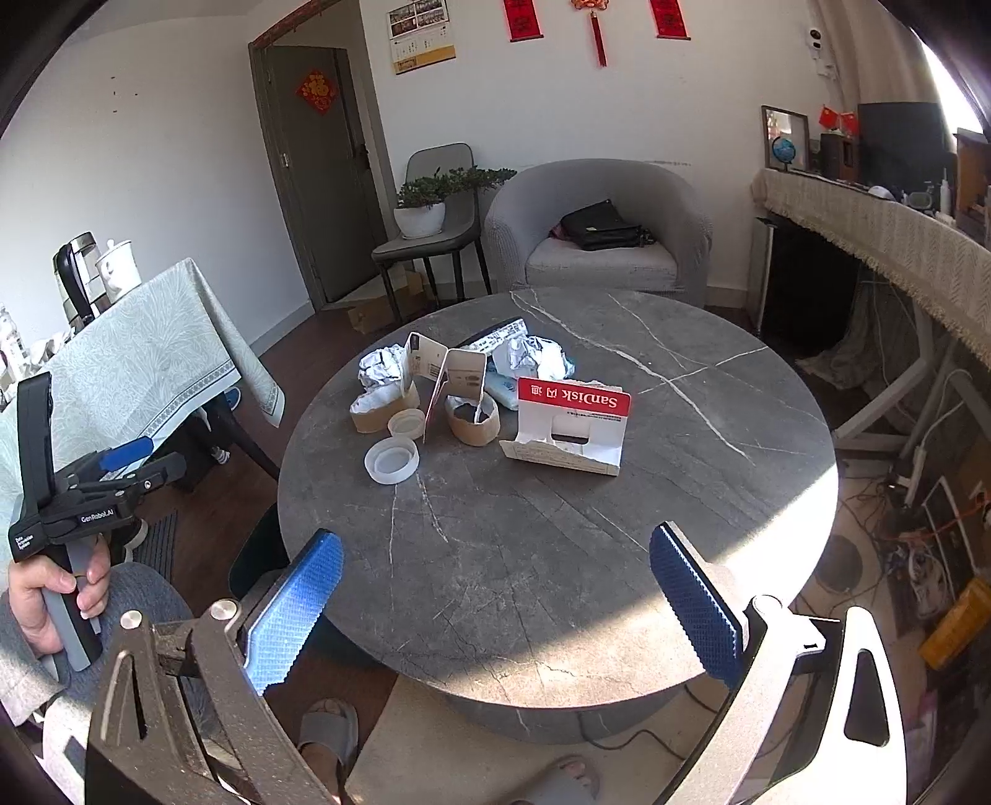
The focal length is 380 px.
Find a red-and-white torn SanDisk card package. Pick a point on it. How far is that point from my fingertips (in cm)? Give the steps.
Where the fingertips would meet: at (497, 522), depth ≈ 12.9 cm
Red-and-white torn SanDisk card package: at (573, 426), depth ≈ 25.5 cm
Forward = object depth - fingertip depth = 25.5 - 12.9 = 12.6 cm
Right of the fingertips ≈ 5.2 cm
Down from the fingertips ≈ -3.0 cm
Distance = √(forward² + right² + down²) = √(12.6² + 5.2² + (-3.0)²) = 14.0 cm
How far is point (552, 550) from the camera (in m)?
0.20
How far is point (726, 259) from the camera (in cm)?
138.2
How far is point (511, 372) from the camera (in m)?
0.29
